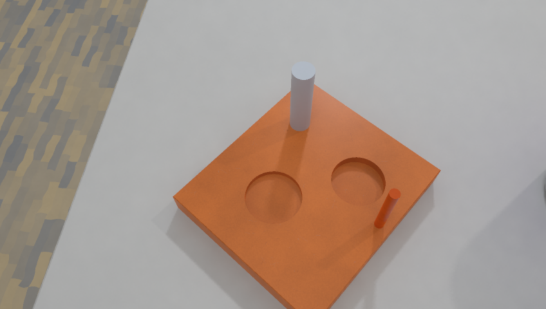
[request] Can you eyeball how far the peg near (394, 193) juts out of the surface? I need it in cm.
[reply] 4.3
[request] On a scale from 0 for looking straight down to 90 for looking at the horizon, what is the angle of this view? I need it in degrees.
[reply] 30
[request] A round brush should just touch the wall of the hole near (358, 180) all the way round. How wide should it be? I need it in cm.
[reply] 3.5
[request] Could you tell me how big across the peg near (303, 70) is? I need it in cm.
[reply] 1.4
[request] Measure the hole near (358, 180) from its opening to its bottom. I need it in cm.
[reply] 0.7
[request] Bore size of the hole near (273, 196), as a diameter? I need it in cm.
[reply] 3.6
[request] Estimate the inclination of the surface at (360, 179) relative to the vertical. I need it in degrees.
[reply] 90
